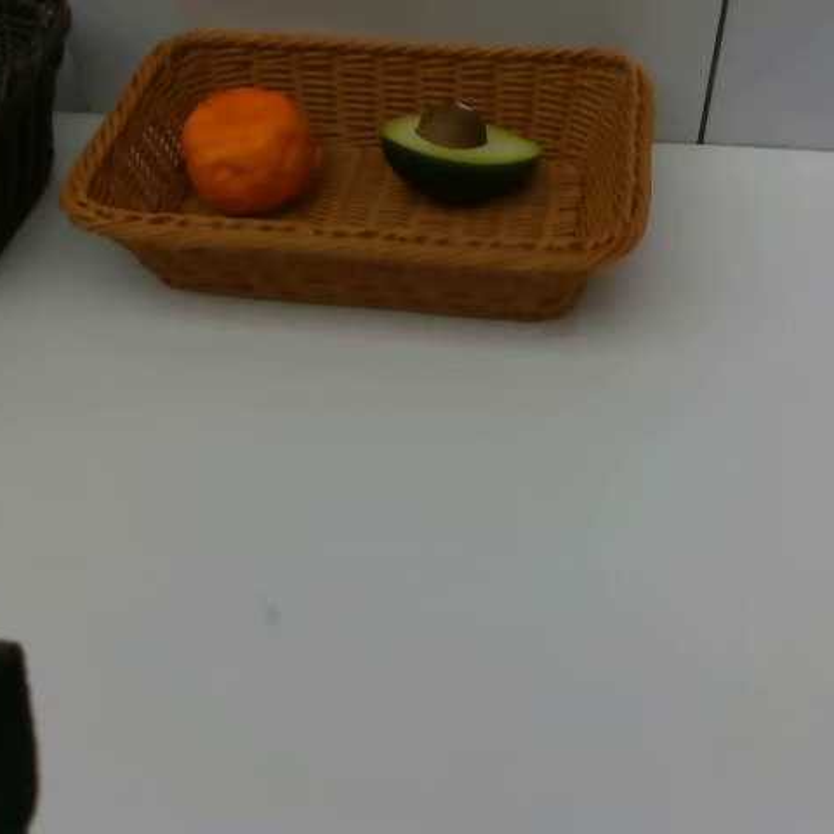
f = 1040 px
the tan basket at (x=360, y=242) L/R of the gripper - left
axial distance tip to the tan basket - 39 cm
